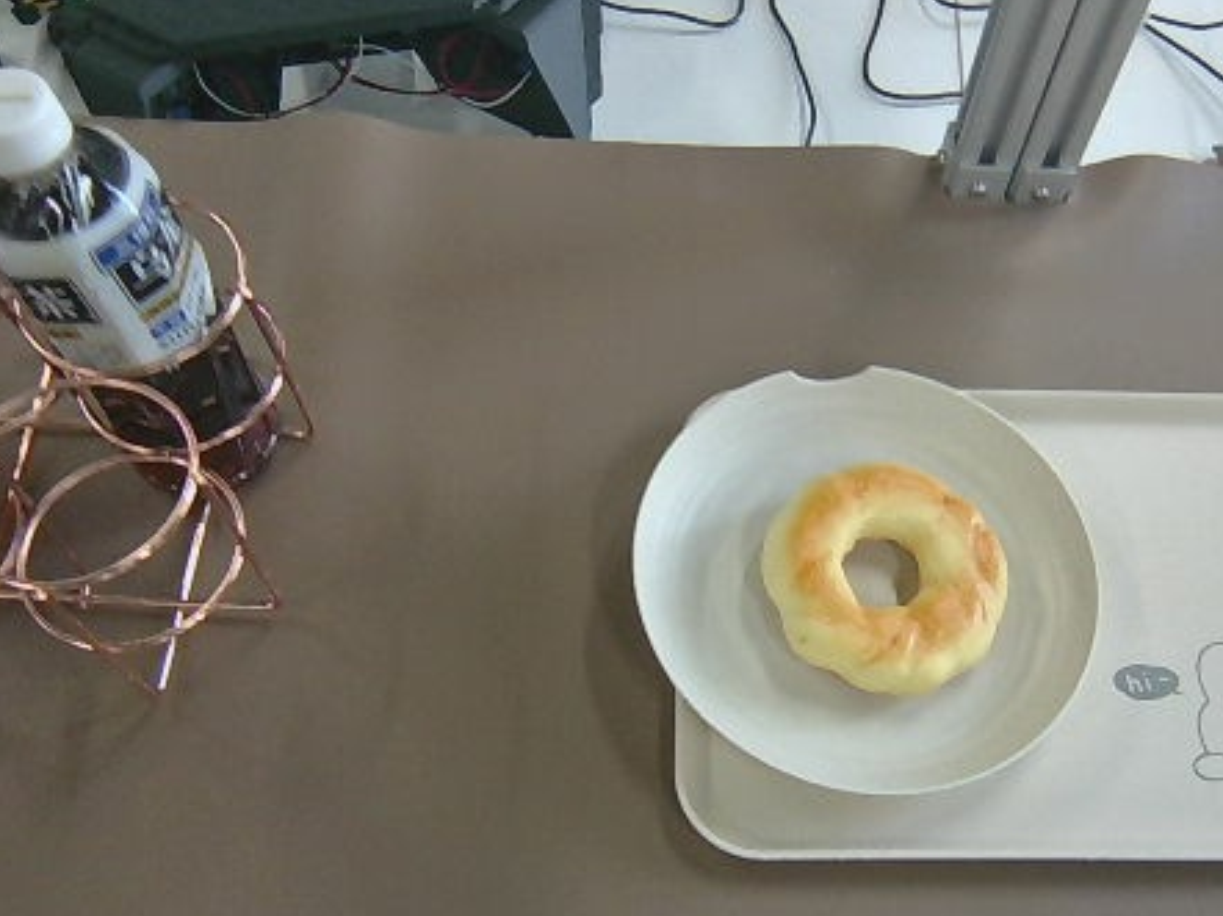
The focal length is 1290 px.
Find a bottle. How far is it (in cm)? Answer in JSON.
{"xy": [73, 217], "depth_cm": 41.9}
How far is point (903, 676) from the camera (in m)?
0.520
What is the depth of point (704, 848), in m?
0.519
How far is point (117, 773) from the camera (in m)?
0.524
